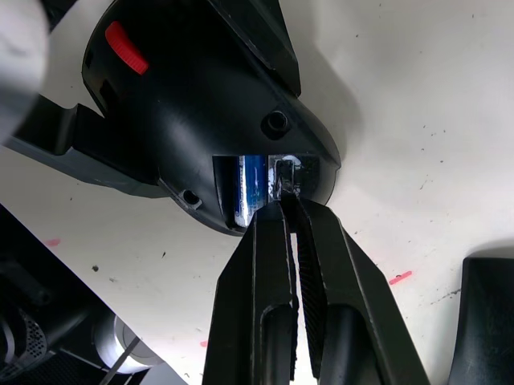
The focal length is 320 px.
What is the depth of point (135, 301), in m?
0.18
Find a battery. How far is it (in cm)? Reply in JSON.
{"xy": [252, 178], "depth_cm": 12.2}
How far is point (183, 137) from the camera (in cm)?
10.9
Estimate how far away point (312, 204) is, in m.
0.10
